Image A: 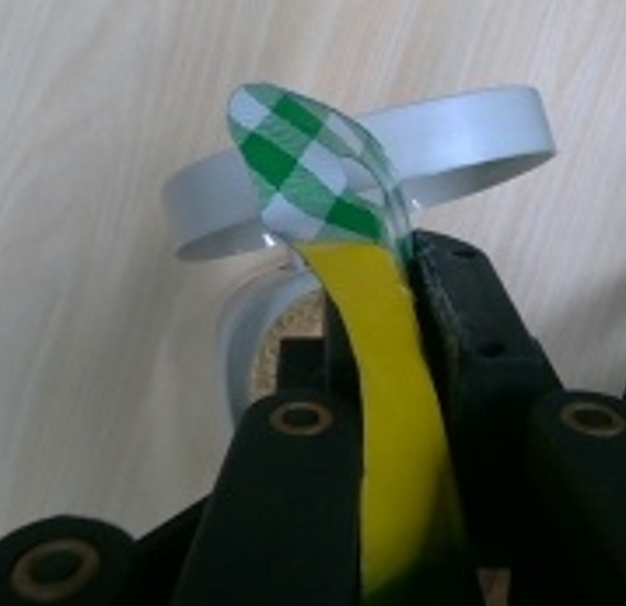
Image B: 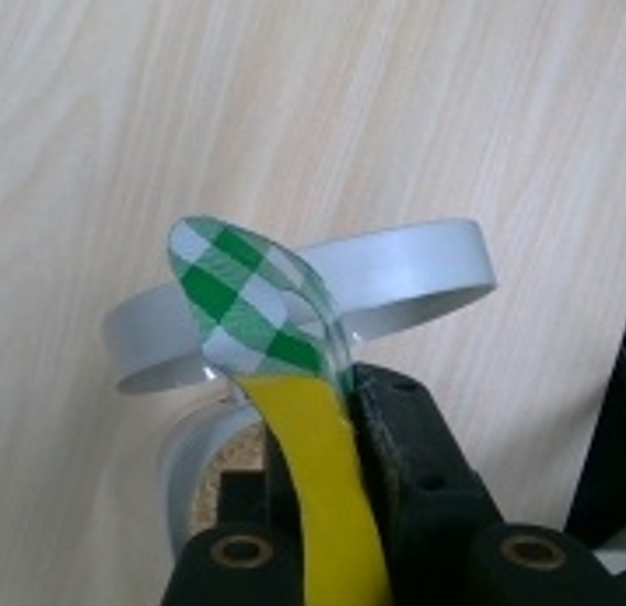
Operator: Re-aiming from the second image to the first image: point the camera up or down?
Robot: down
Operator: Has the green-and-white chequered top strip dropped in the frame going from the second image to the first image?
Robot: no
